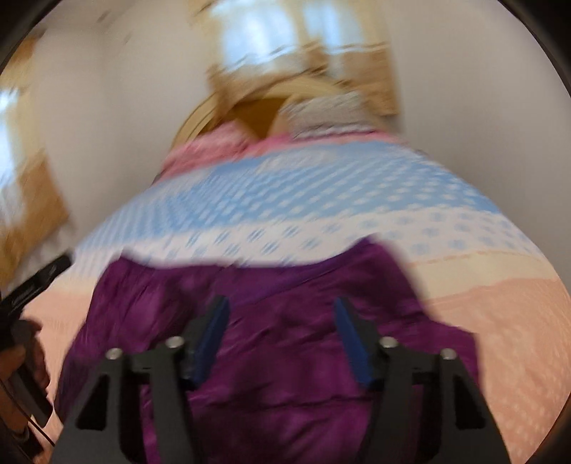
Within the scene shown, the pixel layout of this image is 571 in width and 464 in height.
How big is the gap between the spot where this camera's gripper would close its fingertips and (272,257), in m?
0.22

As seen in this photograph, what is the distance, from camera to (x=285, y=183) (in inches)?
24.28

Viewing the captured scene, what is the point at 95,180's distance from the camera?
1345 mm

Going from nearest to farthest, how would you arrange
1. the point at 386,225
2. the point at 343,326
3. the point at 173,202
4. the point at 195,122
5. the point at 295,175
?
the point at 343,326, the point at 386,225, the point at 295,175, the point at 173,202, the point at 195,122

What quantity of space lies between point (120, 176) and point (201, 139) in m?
1.10

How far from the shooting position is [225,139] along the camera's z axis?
122.3 cm

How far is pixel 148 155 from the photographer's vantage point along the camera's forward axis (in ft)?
5.71

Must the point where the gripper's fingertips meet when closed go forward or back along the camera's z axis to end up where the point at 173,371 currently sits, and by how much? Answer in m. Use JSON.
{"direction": "back", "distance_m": 0.073}

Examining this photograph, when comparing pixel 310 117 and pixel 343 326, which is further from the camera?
pixel 310 117

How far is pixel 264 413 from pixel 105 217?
208.7 centimetres

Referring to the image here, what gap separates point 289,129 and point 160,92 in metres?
1.23

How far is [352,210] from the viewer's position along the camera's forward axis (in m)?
0.41

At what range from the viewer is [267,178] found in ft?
2.26

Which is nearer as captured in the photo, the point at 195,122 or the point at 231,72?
the point at 231,72

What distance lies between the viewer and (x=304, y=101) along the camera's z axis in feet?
4.19

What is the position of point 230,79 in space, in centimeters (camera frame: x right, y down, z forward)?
(-35.5, -121.7, 124.5)

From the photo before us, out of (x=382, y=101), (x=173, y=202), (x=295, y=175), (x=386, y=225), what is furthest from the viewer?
(x=382, y=101)

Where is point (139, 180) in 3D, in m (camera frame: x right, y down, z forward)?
(-1.468, -0.677, 1.891)

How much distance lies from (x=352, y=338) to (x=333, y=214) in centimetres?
36.3

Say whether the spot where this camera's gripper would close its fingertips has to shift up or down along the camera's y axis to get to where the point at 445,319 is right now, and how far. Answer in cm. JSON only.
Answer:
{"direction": "down", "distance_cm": 4.7}

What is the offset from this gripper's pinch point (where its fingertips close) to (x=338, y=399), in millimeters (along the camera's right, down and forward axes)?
(44, 81, 1)

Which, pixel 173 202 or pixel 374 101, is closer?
pixel 173 202

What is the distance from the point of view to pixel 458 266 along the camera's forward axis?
0.23 meters

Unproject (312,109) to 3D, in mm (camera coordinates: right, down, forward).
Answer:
(222, -879, 1215)

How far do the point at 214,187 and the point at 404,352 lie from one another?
78.1 cm

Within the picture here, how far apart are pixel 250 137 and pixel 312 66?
2.303ft

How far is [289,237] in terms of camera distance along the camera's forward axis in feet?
1.27
